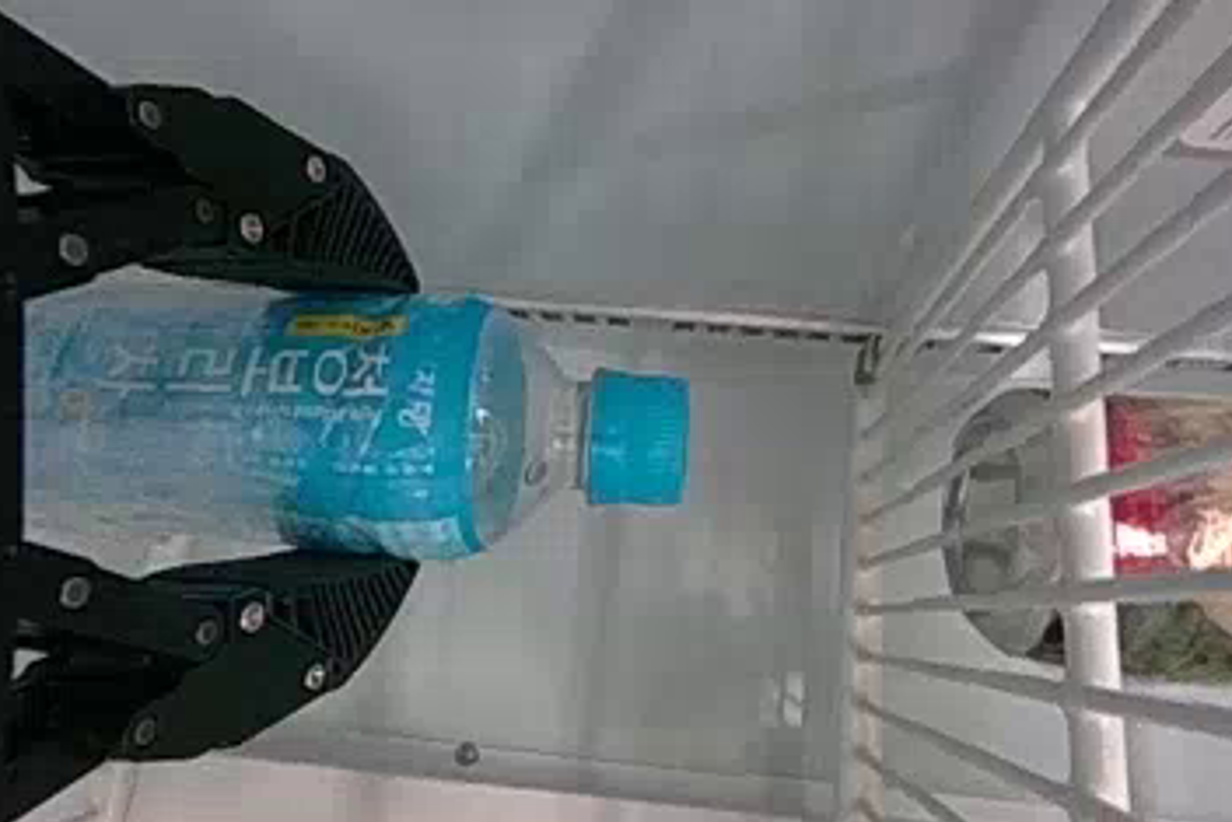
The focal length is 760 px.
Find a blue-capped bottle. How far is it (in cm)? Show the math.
Position in the image: (365, 424)
Edges: (350, 548), (361, 300)
Size in the image = √((361 − 350)² + (548 − 300)²) = 248 px
Actual size ≈ 5.3 cm
Depth = focal length × actual size ÷ size in the image = 760 × 5.3 ÷ 248 = 16.2 cm
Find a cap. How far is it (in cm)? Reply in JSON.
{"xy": [645, 414], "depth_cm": 16.5}
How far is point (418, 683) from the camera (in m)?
0.32
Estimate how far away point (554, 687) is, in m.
0.32
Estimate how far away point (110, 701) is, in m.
0.11
